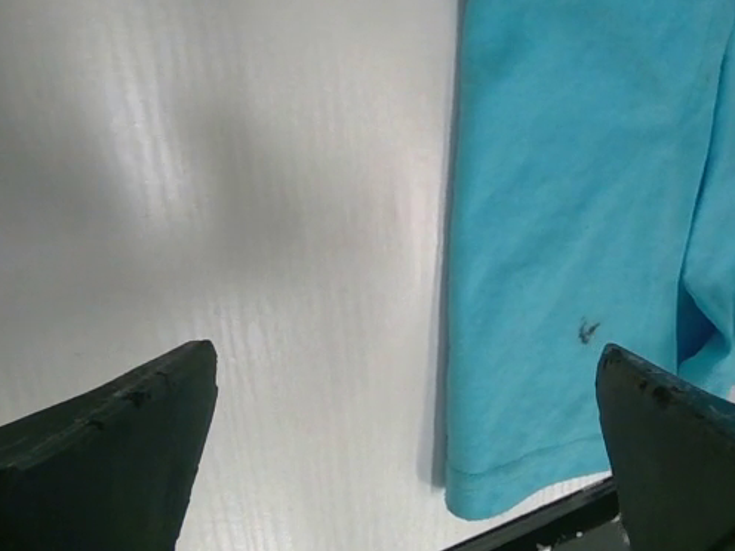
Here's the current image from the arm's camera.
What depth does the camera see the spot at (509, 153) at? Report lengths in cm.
21.0 centimetres
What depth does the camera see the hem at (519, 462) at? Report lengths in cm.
25.3 centimetres
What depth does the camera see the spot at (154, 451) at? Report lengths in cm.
12.0 centimetres
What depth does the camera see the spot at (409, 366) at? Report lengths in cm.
22.1 centimetres
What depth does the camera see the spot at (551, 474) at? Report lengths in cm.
26.3 centimetres
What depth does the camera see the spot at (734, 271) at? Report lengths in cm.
28.6 centimetres
